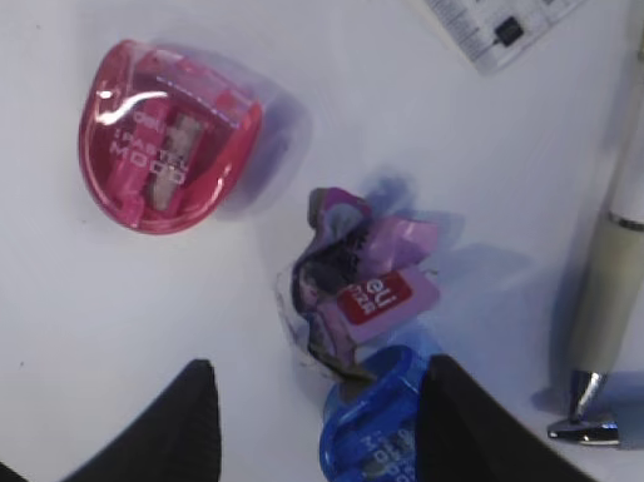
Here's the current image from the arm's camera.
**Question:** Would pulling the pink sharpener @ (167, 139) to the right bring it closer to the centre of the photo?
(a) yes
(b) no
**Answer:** a

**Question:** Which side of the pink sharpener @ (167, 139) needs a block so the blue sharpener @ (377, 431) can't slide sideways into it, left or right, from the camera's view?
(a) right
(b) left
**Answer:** a

